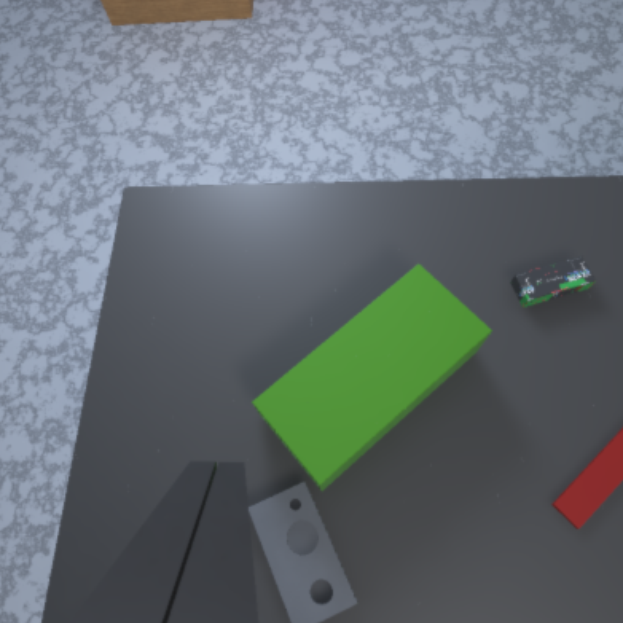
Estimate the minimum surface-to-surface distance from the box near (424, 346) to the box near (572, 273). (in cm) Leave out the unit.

7

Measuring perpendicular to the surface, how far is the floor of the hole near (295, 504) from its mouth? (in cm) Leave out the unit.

1

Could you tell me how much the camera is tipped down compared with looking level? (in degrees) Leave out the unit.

67

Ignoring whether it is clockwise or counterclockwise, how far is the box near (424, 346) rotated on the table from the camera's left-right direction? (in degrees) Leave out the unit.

41

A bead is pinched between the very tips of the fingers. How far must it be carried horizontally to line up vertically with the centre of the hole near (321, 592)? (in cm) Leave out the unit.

6

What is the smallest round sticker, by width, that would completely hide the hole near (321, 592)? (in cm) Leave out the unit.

2

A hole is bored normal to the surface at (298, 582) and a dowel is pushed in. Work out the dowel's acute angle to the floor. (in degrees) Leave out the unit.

90

